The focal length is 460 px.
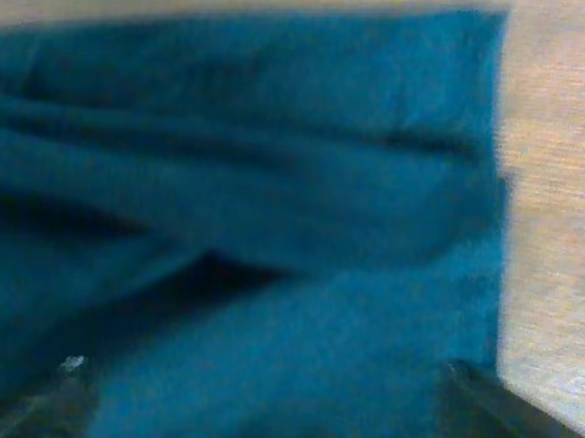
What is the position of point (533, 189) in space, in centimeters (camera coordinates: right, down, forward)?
(10.1, -1.2, 20.0)

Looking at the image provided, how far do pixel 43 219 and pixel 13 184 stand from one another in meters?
0.02

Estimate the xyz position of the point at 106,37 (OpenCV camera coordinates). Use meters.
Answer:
(-0.096, -0.094, 0.230)

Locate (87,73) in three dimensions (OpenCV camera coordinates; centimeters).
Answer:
(-10.4, -7.4, 22.7)

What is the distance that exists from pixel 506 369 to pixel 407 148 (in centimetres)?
9.9

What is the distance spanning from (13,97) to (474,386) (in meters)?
0.24

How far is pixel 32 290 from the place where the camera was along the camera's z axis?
20.3 cm

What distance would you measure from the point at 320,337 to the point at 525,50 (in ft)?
0.51

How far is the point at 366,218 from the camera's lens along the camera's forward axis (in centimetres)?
19.7

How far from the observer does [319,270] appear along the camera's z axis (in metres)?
0.19

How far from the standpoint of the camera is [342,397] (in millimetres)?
185

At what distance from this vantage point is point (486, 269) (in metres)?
0.20

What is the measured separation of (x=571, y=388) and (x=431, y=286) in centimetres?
6.4

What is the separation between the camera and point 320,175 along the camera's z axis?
0.659 feet

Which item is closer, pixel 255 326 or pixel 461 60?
pixel 255 326

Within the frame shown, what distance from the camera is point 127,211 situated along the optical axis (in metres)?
0.20

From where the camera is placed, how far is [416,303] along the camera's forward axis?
0.19 m

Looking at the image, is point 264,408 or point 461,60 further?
point 461,60

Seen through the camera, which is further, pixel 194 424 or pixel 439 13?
pixel 439 13

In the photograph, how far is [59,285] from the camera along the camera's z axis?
202 mm

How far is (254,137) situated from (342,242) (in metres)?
0.06
